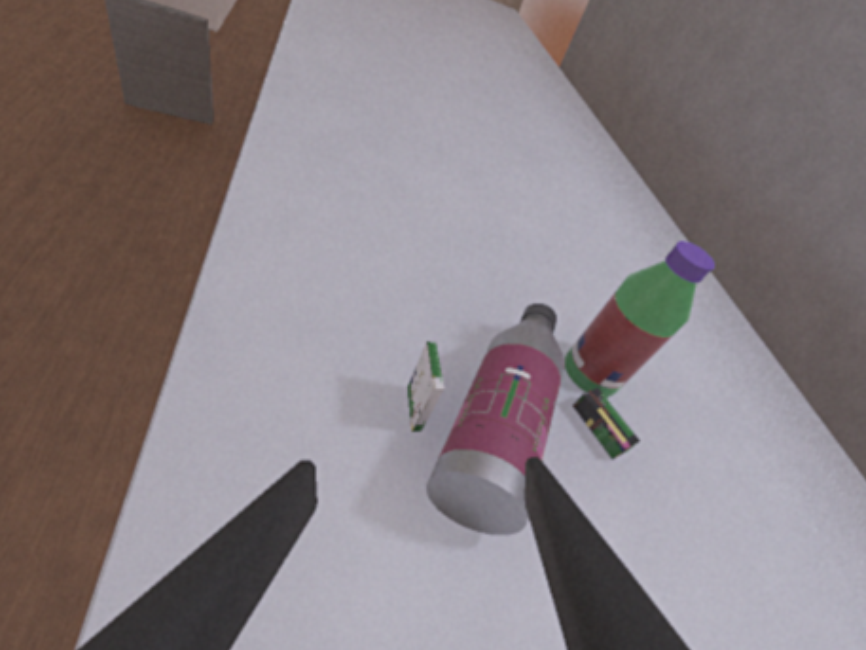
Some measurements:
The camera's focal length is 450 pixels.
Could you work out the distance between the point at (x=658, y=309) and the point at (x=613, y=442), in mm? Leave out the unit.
106
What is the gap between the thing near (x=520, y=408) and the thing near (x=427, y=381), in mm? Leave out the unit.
16
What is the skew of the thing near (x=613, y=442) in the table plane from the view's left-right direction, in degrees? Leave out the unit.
61
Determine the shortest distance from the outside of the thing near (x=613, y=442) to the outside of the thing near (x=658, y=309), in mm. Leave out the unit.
7
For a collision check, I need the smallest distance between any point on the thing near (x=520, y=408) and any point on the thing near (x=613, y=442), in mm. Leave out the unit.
27
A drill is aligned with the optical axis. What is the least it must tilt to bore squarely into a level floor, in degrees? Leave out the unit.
46
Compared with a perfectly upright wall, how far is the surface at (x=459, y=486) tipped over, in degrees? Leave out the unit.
0
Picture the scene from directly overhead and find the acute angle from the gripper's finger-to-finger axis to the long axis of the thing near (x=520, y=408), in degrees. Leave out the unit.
69
